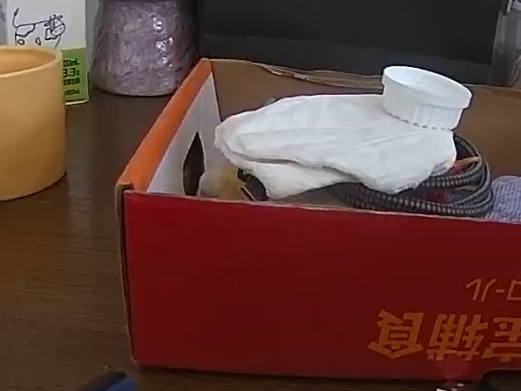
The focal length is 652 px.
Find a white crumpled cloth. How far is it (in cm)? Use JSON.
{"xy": [340, 150], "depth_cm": 25.3}
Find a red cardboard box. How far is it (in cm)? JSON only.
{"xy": [436, 296], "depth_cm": 22.1}
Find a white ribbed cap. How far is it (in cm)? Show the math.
Position in the image: (424, 96)
Opposite edges: (383, 87), (463, 110)
Size in pixels = √((463 - 383)² + (110 - 87)²) = 83 px
Actual size ≈ 3.7 cm
Depth = focal length × actual size / size in pixels = 652 × 3.7 / 83 = 29.1 cm
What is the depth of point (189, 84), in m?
0.339
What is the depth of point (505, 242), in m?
0.213
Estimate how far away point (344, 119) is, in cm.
27.9
